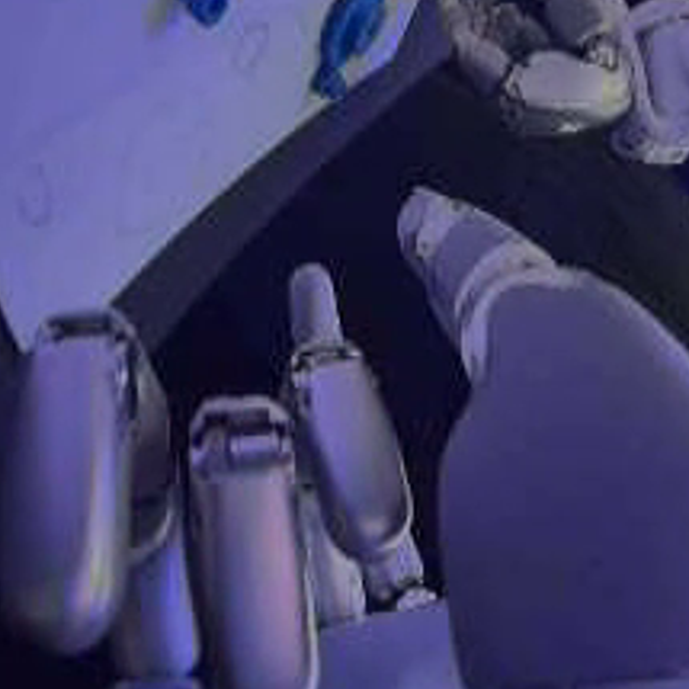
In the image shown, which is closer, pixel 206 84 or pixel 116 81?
pixel 116 81

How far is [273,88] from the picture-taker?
25.5cm

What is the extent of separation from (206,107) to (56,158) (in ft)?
0.30

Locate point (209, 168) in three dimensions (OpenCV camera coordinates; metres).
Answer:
(-0.081, -0.082, 0.246)

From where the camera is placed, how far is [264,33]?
0.664ft

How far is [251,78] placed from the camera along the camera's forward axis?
224 mm

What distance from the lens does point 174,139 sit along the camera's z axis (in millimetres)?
194

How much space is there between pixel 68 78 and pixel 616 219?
1798mm

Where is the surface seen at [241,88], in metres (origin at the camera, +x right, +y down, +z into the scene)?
(-0.059, -0.109, 0.221)

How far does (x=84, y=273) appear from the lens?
188 millimetres

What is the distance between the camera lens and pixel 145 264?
0.24 metres

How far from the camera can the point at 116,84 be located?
132 mm

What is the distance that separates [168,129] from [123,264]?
6.5 centimetres

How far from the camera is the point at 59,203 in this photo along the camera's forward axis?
0.14 meters

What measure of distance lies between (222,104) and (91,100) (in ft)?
0.32

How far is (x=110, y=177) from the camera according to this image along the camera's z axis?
0.543 ft

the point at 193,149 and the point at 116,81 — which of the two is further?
the point at 193,149

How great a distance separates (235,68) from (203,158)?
0.05 m

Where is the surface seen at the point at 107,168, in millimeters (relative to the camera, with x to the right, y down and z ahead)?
(-97, -55, 160)

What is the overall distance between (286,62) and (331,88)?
5.2cm
